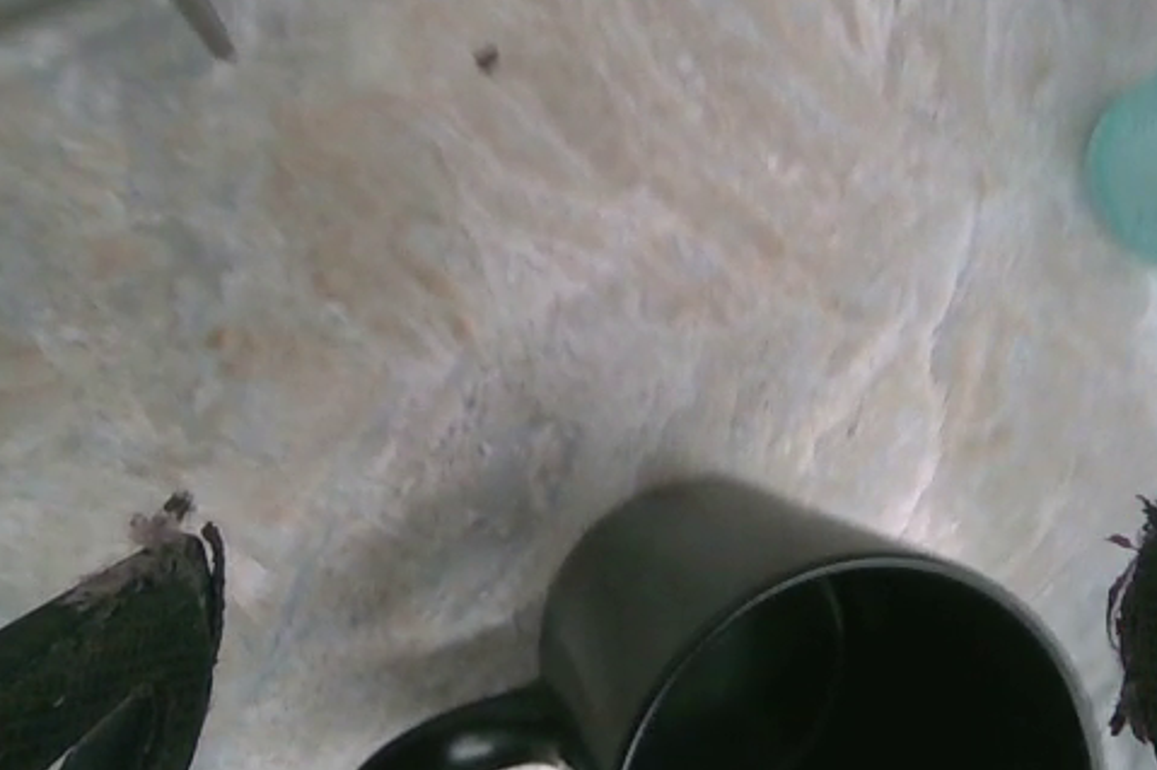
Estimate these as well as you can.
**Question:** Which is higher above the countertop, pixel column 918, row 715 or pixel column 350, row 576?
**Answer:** It's pixel column 918, row 715.

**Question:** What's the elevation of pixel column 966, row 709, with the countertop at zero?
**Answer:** Its height is 2.3 inches.

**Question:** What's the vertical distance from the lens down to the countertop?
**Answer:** It's 9.1 inches up.

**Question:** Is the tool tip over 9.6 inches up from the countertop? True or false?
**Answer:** False

